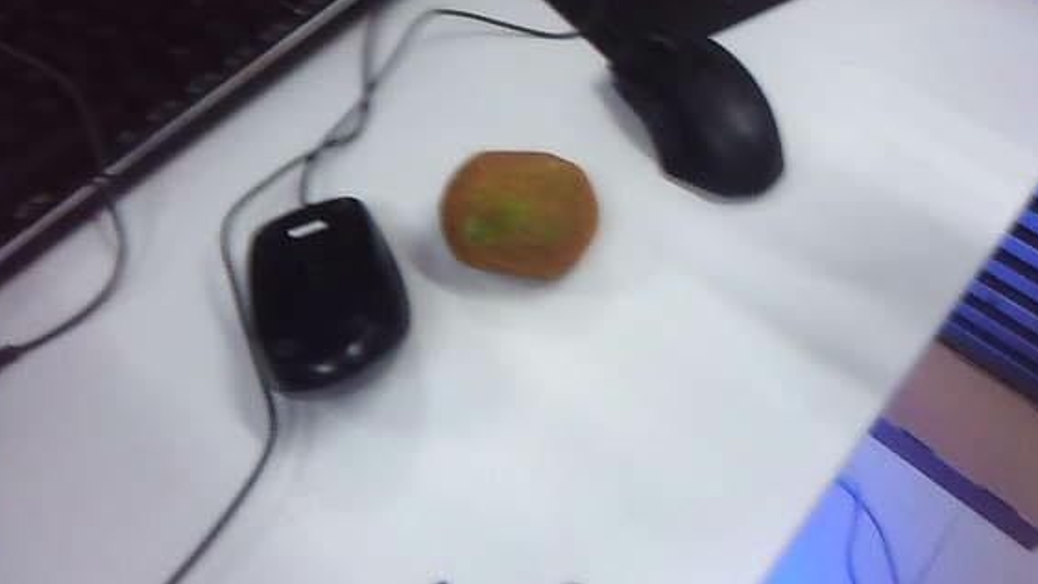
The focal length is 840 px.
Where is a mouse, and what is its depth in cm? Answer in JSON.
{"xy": [329, 307], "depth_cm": 31.5}
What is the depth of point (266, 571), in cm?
29.5
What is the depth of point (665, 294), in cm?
38.2
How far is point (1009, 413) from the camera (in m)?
1.181
